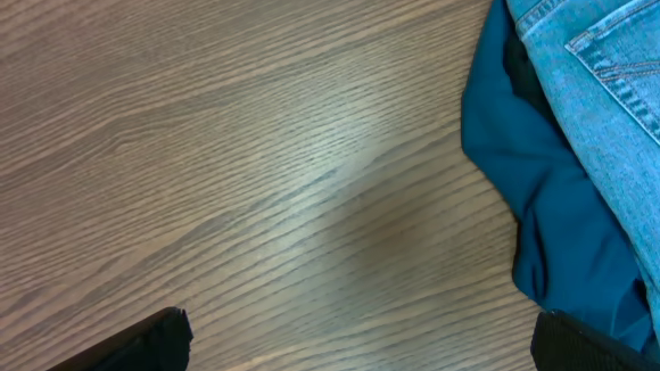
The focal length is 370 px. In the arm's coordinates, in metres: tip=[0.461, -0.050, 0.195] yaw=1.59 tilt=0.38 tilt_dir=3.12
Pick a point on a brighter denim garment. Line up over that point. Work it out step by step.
Brighter denim garment: pixel (637, 104)
Going straight down, the gripper lands at: (357, 223)
Error right in the image ≈ 0.189 m
Error up in the image ≈ 0.089 m
Image right, in the arm's axes = (cos(yaw), sin(yaw)) = (cos(1.59), sin(1.59)) = (-0.019, 1.000)
Image up, in the arm's axes = (-sin(yaw), cos(yaw)) = (-1.000, -0.019)
Move = error right × image right + error up × image up = 0.189 × (-0.019, 1.000) + 0.089 × (-1.000, -0.019) = (-0.093, 0.187) m
Goal = tip + move = (0.461, -0.050) + (-0.093, 0.187) = (0.368, 0.137) m
Length of the move = √((-0.093)² + 0.187²) = 0.209 m
Lined up before the move (within 0.02 m)? 0.209 ≥ 0.02, so no
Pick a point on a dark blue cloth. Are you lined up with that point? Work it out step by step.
Dark blue cloth: pixel (546, 219)
Going straight down, the gripper lands at: (357, 223)
Error right in the image ≈ 0.138 m
Error up in the image ≈ 0.008 m
Image right, in the arm's axes = (cos(yaw), sin(yaw)) = (cos(1.59), sin(1.59)) = (-0.019, 1.000)
Image up, in the arm's axes = (-sin(yaw), cos(yaw)) = (-1.000, -0.019)
Move = error right × image right + error up × image up = 0.138 × (-0.019, 1.000) + 0.008 × (-1.000, -0.019) = (-0.011, 0.138) m
Goal = tip + move = (0.461, -0.050) + (-0.011, 0.138) = (0.450, 0.088) m
Length of the move = √((-0.011)² + 0.138²) = 0.138 m
Lined up (within 0.02 m)? 0.138 ≥ 0.02, so no
